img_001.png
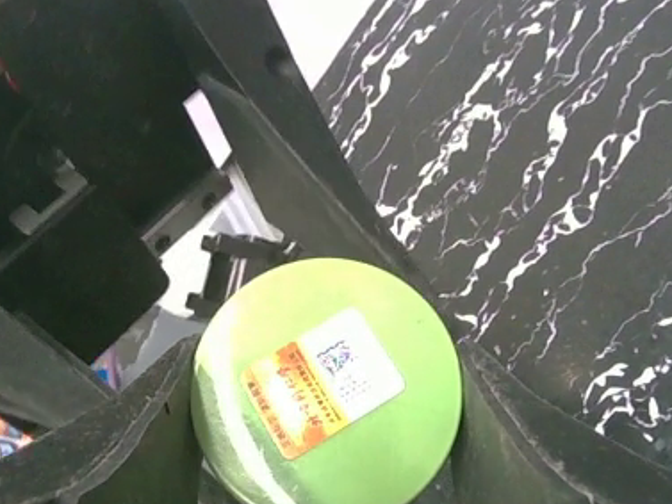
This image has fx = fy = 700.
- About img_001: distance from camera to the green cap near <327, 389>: 0.124 metres.
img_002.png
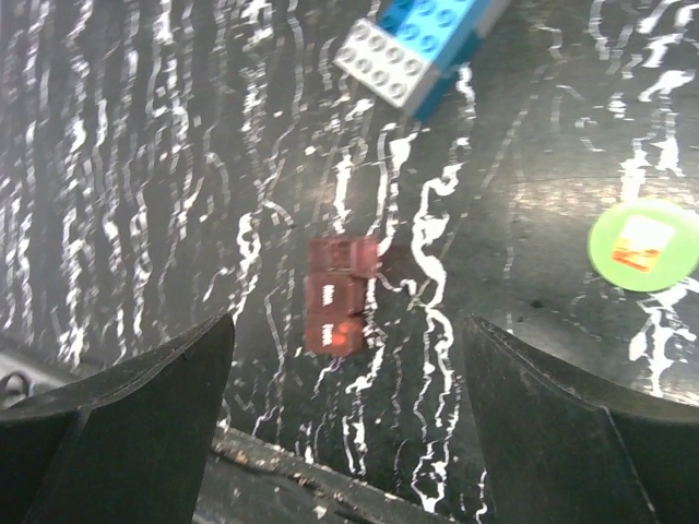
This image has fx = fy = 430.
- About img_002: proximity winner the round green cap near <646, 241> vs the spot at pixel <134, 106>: The round green cap near <646, 241>.
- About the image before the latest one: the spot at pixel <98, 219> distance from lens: 0.188 metres.
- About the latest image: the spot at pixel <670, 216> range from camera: 0.227 metres.
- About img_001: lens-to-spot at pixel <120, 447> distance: 0.088 metres.
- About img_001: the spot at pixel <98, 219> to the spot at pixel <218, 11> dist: 0.064 metres.
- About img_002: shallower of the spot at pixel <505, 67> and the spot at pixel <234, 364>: The spot at pixel <505, 67>.
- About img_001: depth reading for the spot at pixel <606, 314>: 0.453 metres.
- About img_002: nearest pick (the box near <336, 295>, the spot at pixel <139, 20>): The box near <336, 295>.
